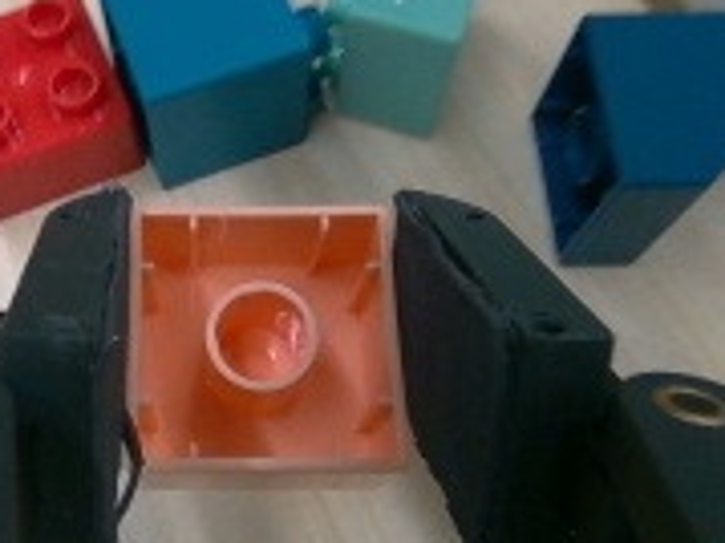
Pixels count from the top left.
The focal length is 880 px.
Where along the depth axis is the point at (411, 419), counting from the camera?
Roughly 10 cm.
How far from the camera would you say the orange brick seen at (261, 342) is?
Roughly 11 cm.
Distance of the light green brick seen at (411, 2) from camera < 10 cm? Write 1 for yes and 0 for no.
0
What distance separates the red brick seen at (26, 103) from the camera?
I'd estimate 15 cm.
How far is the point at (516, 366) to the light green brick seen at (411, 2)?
The distance is about 9 cm.
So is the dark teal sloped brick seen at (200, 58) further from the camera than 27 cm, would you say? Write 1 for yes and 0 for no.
0
